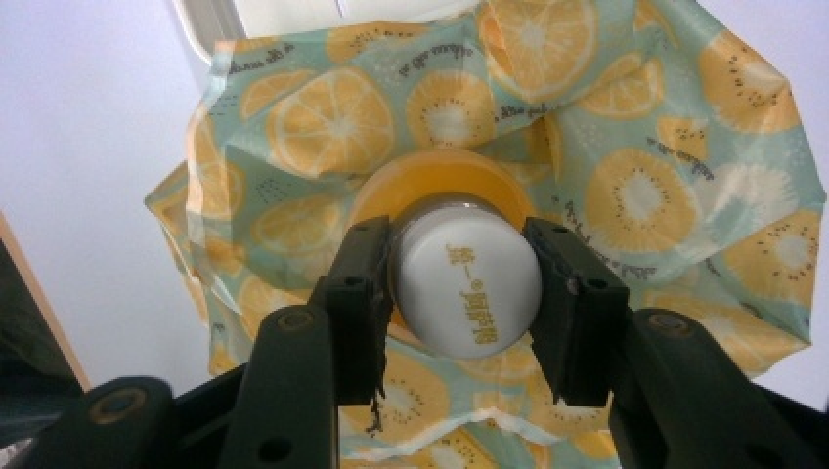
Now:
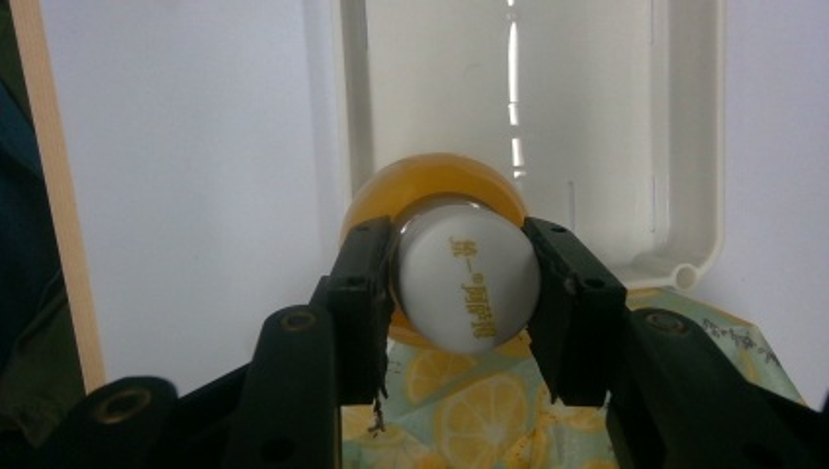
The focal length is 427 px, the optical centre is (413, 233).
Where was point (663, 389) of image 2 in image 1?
on the gripper
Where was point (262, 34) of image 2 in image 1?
out of view
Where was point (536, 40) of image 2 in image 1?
out of view
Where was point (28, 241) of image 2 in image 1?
out of view
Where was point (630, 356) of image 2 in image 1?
on the gripper
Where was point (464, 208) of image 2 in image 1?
moved
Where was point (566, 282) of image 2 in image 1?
on the gripper
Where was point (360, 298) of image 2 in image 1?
on the gripper
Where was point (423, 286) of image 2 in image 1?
moved
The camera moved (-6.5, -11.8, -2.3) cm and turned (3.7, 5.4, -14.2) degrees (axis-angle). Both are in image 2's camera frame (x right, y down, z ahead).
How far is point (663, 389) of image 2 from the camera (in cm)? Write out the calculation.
In image 1: it moves with the camera, so can't triangulate
Depth ≈ 5.8 cm
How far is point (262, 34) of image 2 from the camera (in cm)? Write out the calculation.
In image 1: out of view, so can't triangulate
Depth ≈ 23.4 cm
